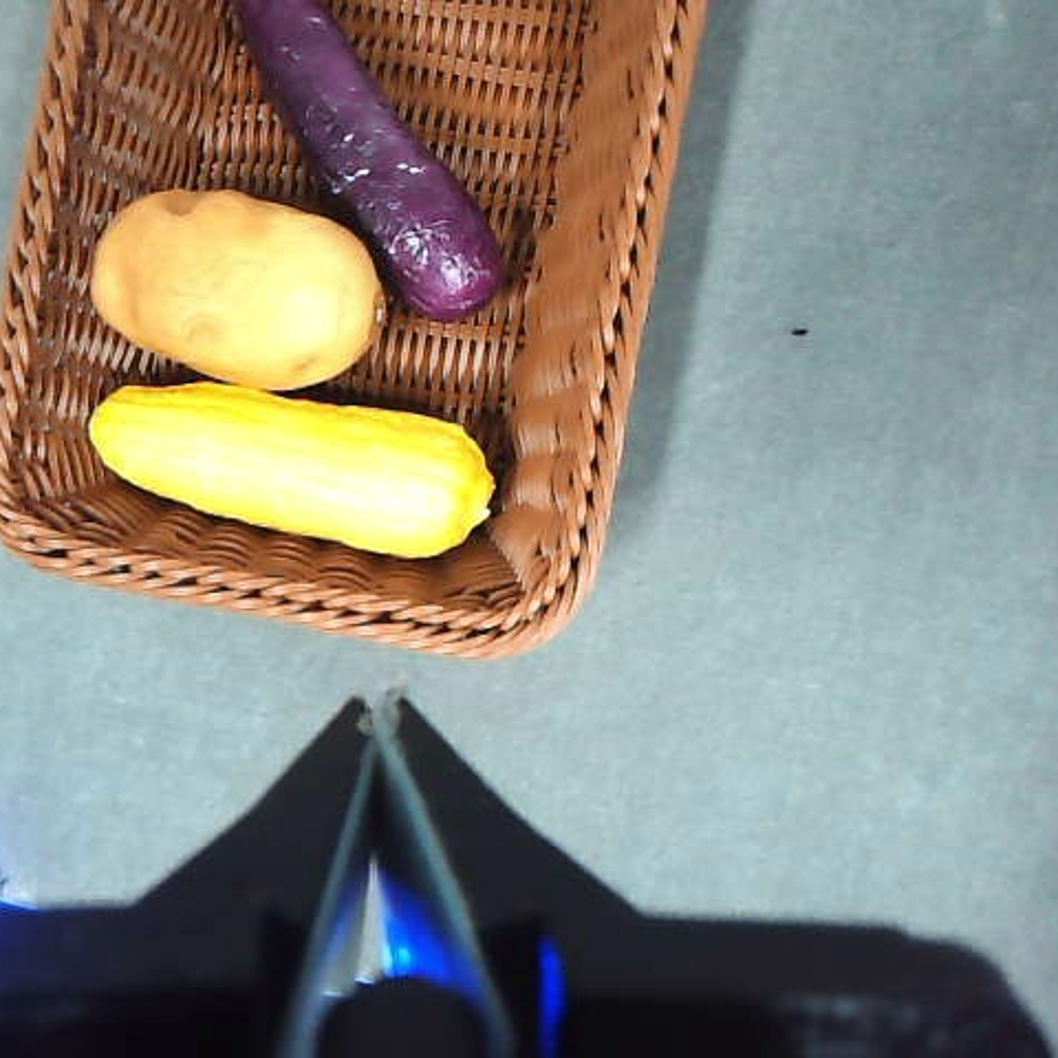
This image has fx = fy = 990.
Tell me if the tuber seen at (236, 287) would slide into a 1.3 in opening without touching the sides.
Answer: No.
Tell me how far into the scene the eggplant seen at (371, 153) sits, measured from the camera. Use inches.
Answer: 12.0
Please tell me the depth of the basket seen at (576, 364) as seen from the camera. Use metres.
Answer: 0.298
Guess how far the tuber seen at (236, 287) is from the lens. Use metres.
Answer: 0.291
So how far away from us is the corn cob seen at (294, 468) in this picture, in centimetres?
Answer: 30.6
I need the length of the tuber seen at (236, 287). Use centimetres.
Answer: 9.1
